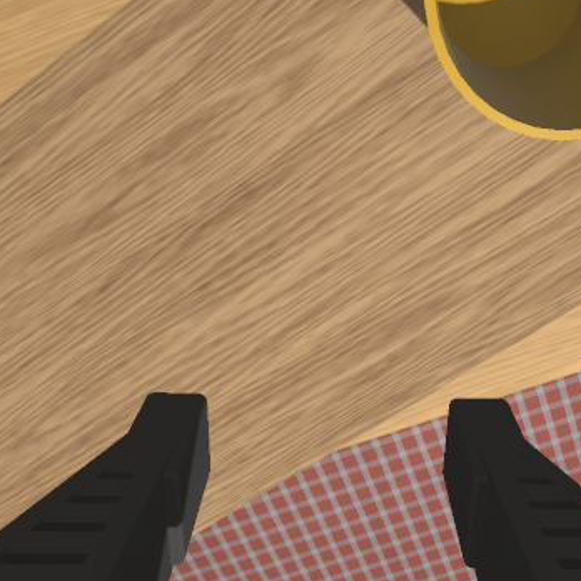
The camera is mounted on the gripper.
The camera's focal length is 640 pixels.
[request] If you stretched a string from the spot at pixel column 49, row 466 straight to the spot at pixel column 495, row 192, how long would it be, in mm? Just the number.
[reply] 256
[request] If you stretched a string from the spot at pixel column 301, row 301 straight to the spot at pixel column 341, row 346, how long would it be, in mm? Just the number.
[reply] 30
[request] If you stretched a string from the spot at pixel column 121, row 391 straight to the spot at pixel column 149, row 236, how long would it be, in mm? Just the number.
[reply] 81
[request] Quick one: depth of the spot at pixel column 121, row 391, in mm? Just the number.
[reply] 320
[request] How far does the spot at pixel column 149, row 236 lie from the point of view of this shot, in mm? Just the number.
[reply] 288
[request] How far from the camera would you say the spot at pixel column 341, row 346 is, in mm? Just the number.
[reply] 305
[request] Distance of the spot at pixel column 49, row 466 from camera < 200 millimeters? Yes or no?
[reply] No.
